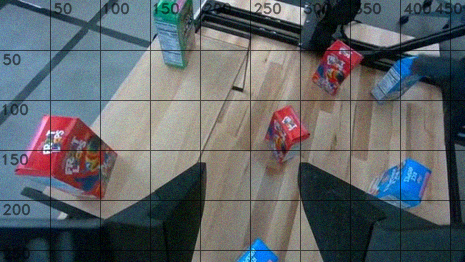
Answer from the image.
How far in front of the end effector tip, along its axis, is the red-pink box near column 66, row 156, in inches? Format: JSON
{"estimate_in": 5.5}
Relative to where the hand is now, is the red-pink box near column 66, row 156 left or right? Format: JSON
{"estimate": "left"}
